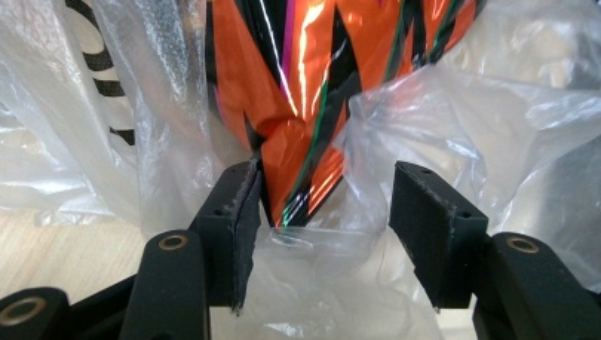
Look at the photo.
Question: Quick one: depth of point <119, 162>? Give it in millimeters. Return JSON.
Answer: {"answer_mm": 141}

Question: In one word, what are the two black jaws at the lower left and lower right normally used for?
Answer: Gripping

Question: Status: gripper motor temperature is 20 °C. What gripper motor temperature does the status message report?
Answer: The reported gripper motor temperature is 20 °C.

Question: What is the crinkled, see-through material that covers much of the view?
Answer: Clear plastic bags or wrapping.

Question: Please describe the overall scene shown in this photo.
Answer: Two black gripper fingers reach in from the lower corners towards a shiny orange and black packet with thin green and purple stripes. Crinkled translucent plastic surrounds the packet, and some of it bears black markings on the left. A pale, light-coloured surface is visible beneath.

